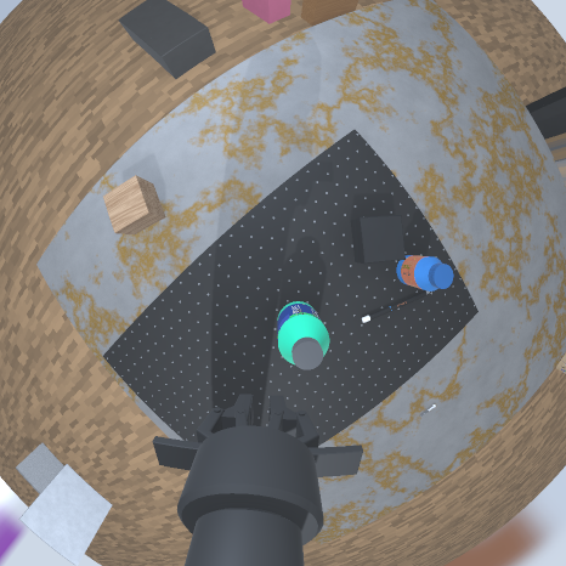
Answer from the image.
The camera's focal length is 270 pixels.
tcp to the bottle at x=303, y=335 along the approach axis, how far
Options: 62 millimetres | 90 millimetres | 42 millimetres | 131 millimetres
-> 90 millimetres
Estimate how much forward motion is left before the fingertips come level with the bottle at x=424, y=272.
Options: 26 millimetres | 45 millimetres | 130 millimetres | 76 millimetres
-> 130 millimetres
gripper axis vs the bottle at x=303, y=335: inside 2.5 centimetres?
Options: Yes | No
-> No
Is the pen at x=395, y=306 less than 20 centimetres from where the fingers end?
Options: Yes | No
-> No
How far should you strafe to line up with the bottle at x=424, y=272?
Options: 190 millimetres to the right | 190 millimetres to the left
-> 190 millimetres to the right
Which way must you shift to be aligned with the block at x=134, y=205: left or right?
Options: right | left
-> left
